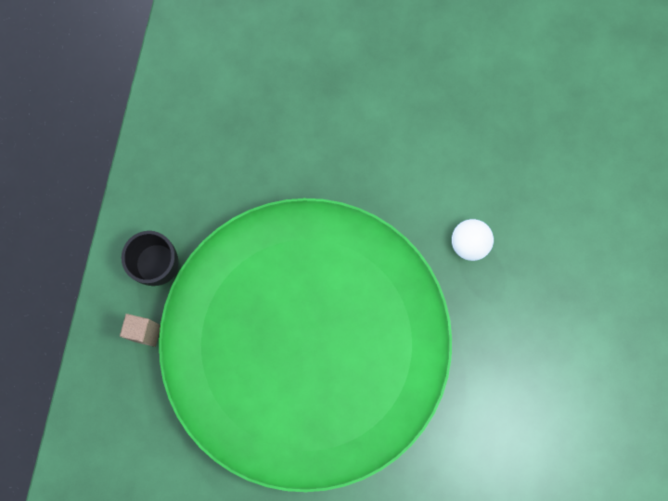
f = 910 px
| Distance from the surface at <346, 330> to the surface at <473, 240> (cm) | 15 |
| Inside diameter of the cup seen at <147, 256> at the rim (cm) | 4 |
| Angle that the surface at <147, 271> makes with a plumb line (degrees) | 90 |
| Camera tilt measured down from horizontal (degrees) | 79 |
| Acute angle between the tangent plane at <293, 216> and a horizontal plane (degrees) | 28 |
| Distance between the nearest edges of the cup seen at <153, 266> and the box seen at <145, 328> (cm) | 3 |
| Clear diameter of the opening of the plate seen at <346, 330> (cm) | 27 |
